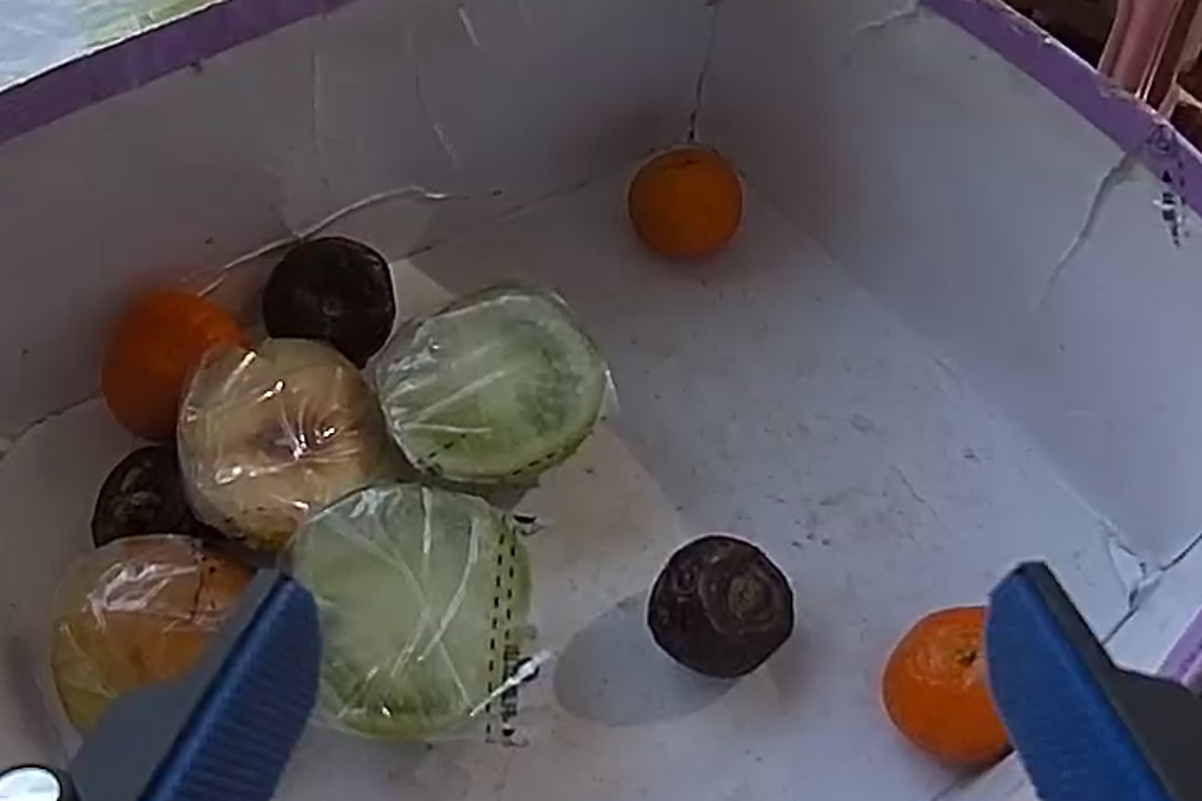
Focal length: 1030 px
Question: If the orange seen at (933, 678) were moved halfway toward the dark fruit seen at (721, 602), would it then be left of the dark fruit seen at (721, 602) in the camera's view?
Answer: no

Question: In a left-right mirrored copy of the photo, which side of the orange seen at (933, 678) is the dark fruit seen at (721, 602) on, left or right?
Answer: right

